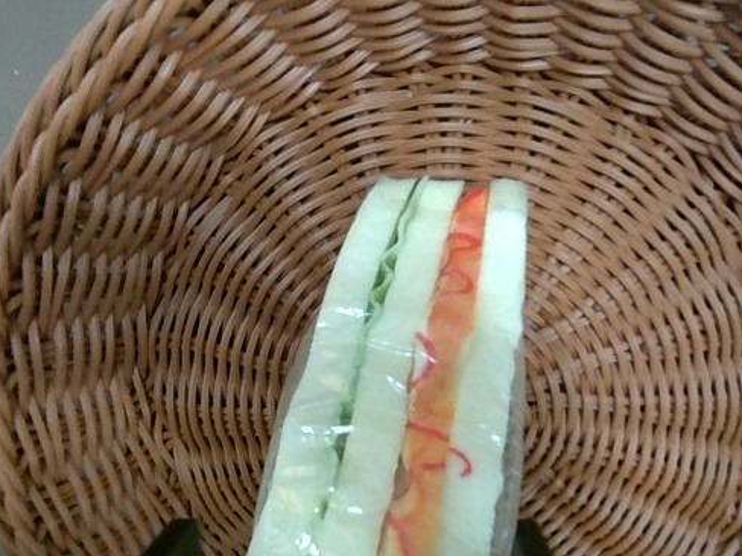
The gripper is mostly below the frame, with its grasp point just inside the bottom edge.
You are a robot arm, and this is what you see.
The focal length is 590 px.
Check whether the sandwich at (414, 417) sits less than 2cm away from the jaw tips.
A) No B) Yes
A) No

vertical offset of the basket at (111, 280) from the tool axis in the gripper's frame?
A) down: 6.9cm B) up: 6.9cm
B) up: 6.9cm

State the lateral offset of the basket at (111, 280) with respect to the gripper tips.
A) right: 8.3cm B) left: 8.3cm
B) left: 8.3cm

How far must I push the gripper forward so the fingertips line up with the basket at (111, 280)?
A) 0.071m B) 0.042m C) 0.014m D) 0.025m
B) 0.042m

